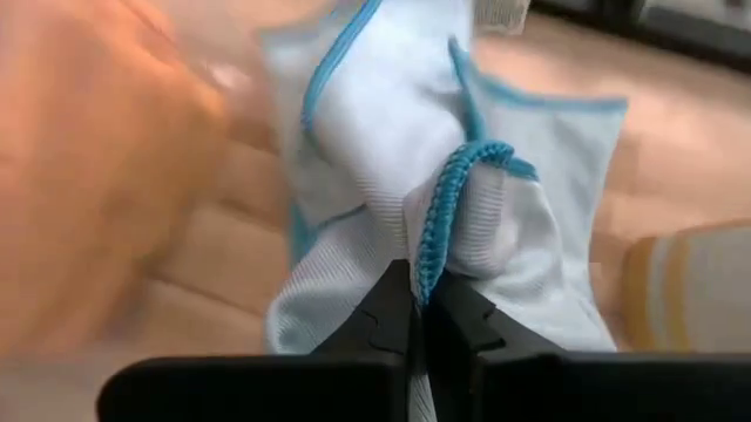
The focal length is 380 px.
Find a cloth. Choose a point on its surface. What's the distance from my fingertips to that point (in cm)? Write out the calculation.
Where the fingertips would meet: pixel (419, 275), depth ≈ 10.9 cm
Cloth: pixel (381, 103), depth ≈ 16.4 cm
Ahead = object depth - fingertip depth = 16.4 - 10.9 = 5.5 cm
Right of the fingertips ≈ -1.1 cm
Down from the fingertips ≈ -6.5 cm
Total distance = sqrt(ahead^2 + right^2 + down^2) = sqrt(5.5^2 + (-1.1)^2 + (-6.5)^2) = 8.6 cm
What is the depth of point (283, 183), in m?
0.219
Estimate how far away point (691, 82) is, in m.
0.227
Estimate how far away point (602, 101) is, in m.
0.221
